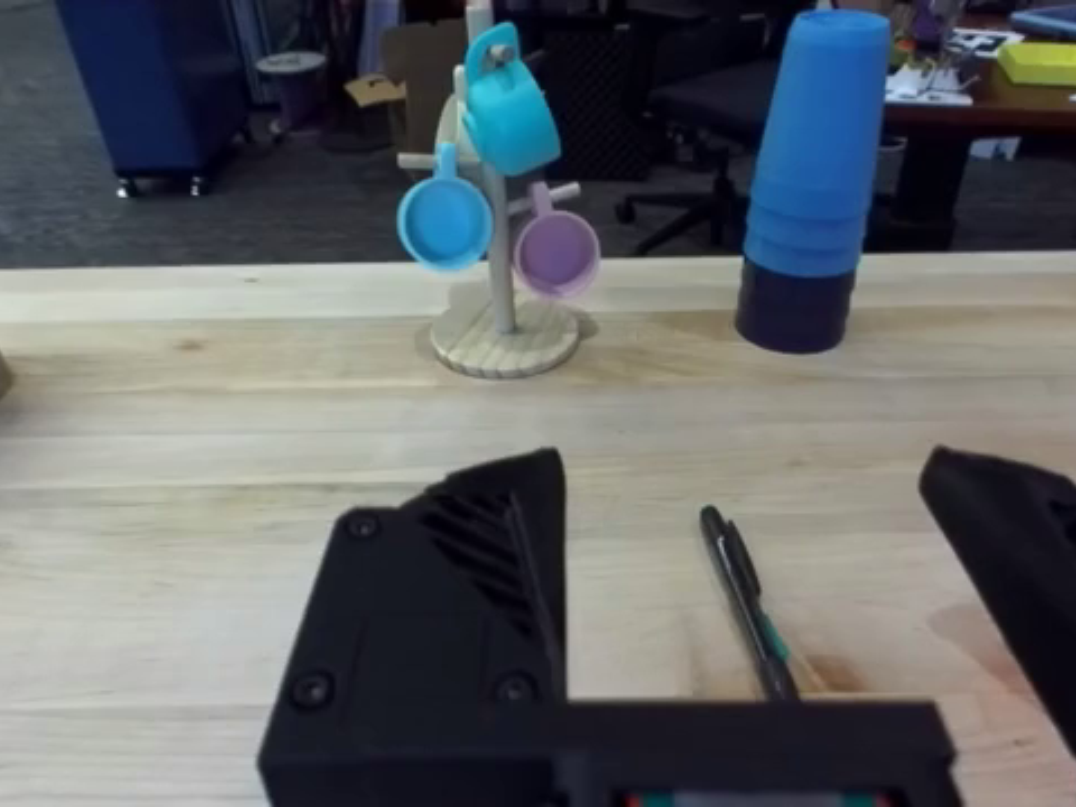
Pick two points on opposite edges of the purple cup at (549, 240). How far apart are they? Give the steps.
Real size ≈ 5.4 cm
Edge pixels: (520, 233), (599, 254)
Apparent size = √((599 - 520)² + (254 - 233)²) = 82 px
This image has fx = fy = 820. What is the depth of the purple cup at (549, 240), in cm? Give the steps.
Depth = focal length · real size / apparent size = 820 · 5.4 / 82 = 54.0 cm
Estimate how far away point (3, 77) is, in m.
4.612
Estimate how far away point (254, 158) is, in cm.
352.7
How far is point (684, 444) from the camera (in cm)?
47.2
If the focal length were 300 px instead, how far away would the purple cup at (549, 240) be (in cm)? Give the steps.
Depth = focal length · real size / apparent size = 300 · 5.4 / 82 = 19.8 cm
